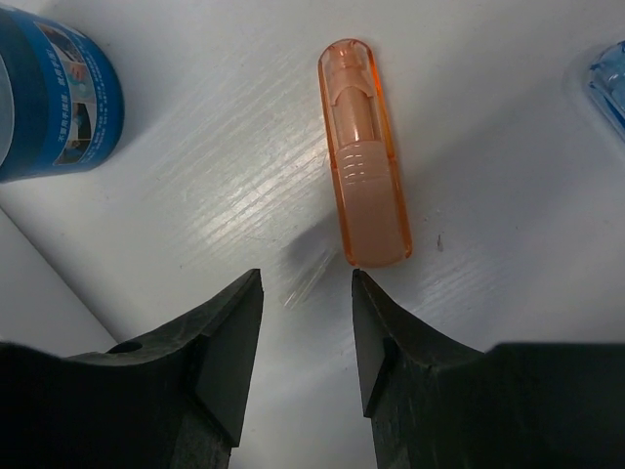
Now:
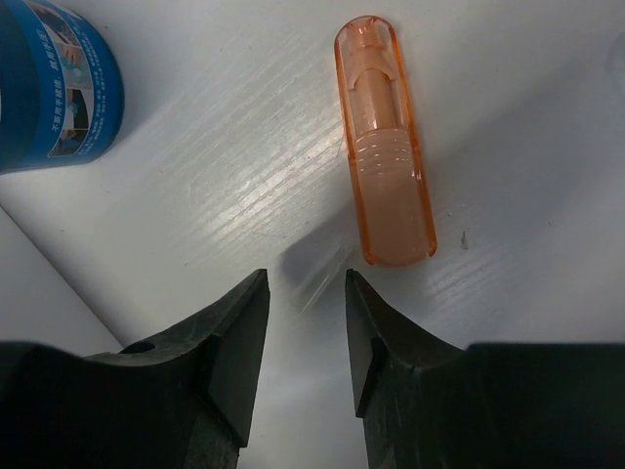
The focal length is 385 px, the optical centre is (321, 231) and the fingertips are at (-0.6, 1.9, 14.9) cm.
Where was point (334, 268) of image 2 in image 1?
[320, 268]
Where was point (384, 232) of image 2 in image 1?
[364, 235]
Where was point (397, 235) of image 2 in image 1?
[377, 238]
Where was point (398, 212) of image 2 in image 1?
[377, 217]
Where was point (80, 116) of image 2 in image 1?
[84, 128]
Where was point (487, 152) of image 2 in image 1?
[458, 163]
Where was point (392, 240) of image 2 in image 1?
[371, 243]
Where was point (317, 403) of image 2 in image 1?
[312, 396]
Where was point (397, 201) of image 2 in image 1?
[377, 208]
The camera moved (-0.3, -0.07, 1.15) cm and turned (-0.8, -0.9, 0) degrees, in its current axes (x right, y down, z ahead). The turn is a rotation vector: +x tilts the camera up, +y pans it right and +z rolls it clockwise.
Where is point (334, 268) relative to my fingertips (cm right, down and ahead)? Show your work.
Match in image 1: (320, 268)
Lens distortion: small
Without the rotation = (320, 268) rotated by (0.8, 0.9, 0) degrees = (326, 263)
Disparity in x = 326 - 334 = -8 px, too small to triangulate
Estimated depth ≈ 15.4 cm
Right of the camera = (x - centre x) · depth / focal length = (334 - 321) · 15.4 / 385 = 0.5 cm
Down from the camera = (y - centre y) · depth / focal length = (268 - 231) · 15.4 / 385 = 1.5 cm
Offset = (right, down, depth) - fingertips = (0.5, 1.5, 15.4) - (-0.6, 1.9, 14.9) = (1.1, -0.4, 0.5) cm
Would the fingertips close on that exact spot? maybe
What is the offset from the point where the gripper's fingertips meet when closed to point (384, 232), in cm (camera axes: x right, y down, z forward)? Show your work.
Match in image 1: (364, 235)
Lens distortion: small
Without the rotation = (364, 235) rotated by (0.8, 0.9, 0) degrees = (370, 230)
Disparity in x = 370 - 384 = -14 px
Pixels from centre = 370 - 321 = 49 px
Depth = (focal length · move right - pixels from centre · move ahead) / disparity = (385 · (-0.3) - 49 · 1.15) / (-14) = (-115.5 - 56.35) / (-14) = -171.85 / (-14) = 12.3 cm
Right of the camera = (x - centre x) · depth / focal length = (384 - 321) · 12.3 / 385 = 2.0 cm
Down from the camera = (y - centre y) · depth / focal length = (232 - 231) · 12.3 / 385 = 0.0 cm
Offset = (right, down, depth) - fingertips = (2.0, 0.0, 12.3) - (-0.6, 1.9, 14.9) = (2.6, -1.9, -2.6) cm
Would the fingertips close on that exact spot? no
